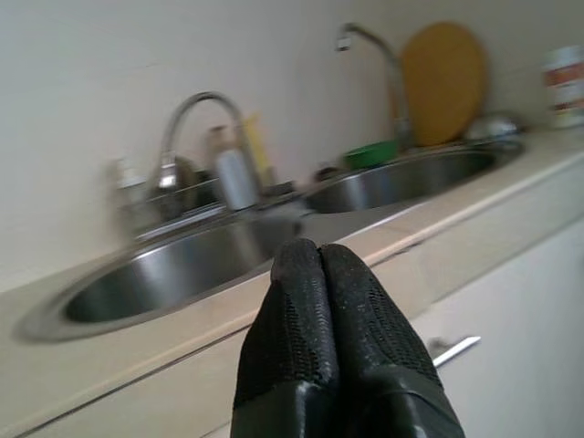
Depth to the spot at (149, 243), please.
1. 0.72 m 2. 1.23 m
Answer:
1
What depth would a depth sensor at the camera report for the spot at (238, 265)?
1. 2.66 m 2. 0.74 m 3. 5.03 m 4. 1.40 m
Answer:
2
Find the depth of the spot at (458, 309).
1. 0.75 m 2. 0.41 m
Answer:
2
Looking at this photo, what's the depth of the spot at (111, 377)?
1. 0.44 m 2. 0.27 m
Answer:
2
